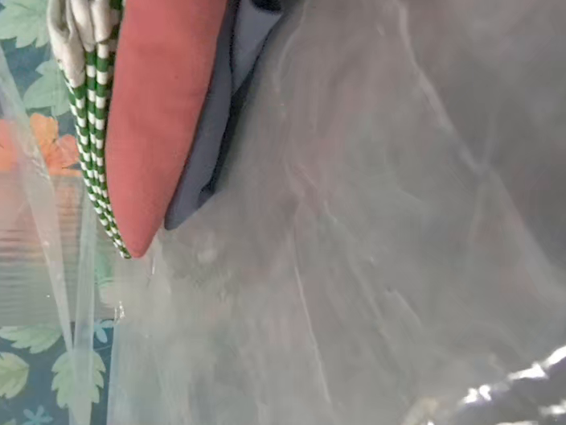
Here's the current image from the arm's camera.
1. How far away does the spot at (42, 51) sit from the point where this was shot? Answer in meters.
Roughly 0.405 m.
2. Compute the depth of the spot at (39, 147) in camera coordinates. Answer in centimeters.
42.2 cm.
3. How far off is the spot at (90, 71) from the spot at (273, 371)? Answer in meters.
I'd say 0.118 m.
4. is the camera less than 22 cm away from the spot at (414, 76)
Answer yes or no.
Yes.
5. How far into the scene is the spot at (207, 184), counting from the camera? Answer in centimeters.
I'd estimate 22.1 cm.
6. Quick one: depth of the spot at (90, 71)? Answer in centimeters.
That's 18.9 cm.
